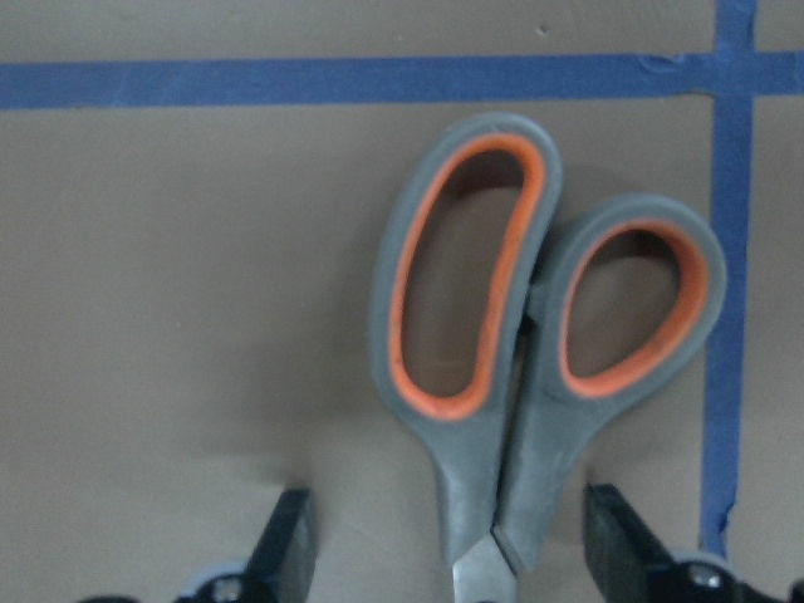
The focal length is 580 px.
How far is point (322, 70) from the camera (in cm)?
13.3
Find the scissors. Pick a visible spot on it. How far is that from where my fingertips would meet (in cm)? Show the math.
Where the fingertips would meet: pixel (447, 513), depth: about 16.0 cm
Scissors: pixel (500, 474), depth: about 14.1 cm
Forward = object depth - fingertip depth = 14.1 - 16.0 = -1.9 cm
Right of the fingertips: about 1.1 cm
Down from the fingertips: about -1.6 cm
Distance = sqrt(forward^2 + right^2 + down^2) = sqrt((-1.9)^2 + 1.1^2 + (-1.6)^2) = 2.7 cm
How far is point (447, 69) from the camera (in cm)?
13.4
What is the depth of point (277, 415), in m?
0.143
